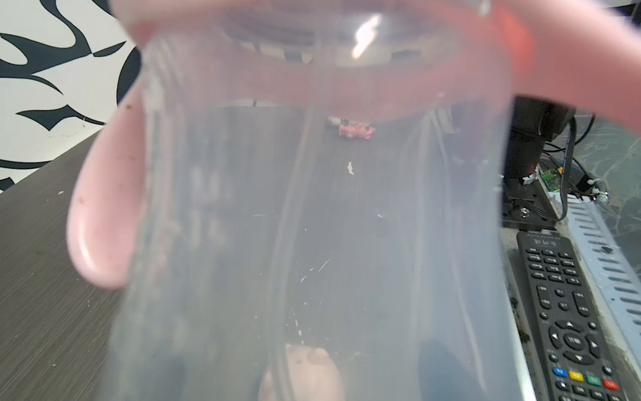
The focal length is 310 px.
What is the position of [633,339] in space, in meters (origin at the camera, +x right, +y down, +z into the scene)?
(0.252, 0.104, 0.282)

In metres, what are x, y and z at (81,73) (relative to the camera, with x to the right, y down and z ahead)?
(-0.516, -0.257, 0.615)

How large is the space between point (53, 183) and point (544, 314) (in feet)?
2.24

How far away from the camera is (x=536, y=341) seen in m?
0.27

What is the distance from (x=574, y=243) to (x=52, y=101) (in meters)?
0.86

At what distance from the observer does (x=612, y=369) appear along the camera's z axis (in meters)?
0.25

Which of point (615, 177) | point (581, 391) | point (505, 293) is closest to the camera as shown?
point (581, 391)

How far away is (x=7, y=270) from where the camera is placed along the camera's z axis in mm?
356

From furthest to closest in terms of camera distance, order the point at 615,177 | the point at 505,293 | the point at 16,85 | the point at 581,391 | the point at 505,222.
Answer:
the point at 16,85, the point at 615,177, the point at 505,222, the point at 505,293, the point at 581,391

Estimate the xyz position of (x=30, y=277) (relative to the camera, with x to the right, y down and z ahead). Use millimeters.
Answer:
(-342, 85, 347)

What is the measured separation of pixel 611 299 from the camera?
1.011 ft

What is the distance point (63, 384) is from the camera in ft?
0.86

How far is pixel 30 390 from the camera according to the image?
0.26 m

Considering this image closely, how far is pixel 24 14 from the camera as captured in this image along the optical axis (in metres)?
0.50

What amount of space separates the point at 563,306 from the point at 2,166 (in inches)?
31.28

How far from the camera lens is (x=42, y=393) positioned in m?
0.26

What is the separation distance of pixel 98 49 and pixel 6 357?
0.62 meters

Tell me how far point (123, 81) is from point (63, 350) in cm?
64.5

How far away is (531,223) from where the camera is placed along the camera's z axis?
374 mm

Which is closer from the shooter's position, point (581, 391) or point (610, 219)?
point (581, 391)

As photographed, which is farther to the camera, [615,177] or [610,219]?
[615,177]

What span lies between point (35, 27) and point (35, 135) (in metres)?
0.19

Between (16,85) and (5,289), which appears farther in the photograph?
(16,85)
